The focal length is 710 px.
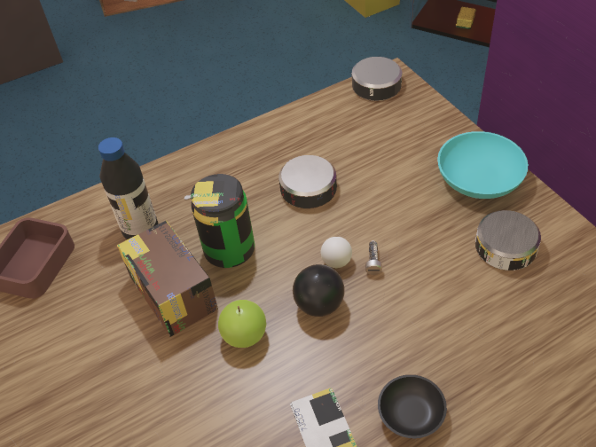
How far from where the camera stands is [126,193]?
3.128 feet

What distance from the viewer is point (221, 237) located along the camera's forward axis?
928 millimetres

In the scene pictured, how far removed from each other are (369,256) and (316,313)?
12.6 cm

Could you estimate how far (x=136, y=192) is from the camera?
96.2cm

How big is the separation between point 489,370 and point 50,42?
90.47 inches

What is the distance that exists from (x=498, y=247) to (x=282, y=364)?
32.4 centimetres

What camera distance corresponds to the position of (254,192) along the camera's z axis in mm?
1075

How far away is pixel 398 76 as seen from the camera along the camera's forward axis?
1.181 meters

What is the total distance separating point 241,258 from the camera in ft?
3.189

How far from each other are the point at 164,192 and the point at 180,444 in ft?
1.337

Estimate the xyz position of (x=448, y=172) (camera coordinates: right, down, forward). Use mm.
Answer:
(227, -77, 1060)

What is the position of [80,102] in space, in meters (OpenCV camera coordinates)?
(-0.775, -0.432, 2.580)

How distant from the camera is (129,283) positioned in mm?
979

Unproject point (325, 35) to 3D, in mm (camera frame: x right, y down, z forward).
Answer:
(109, -734, 2761)

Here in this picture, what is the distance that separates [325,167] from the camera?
1.051 m

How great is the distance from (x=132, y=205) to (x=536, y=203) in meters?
0.574

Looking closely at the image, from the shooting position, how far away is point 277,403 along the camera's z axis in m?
0.847

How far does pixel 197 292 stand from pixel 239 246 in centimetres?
9.6
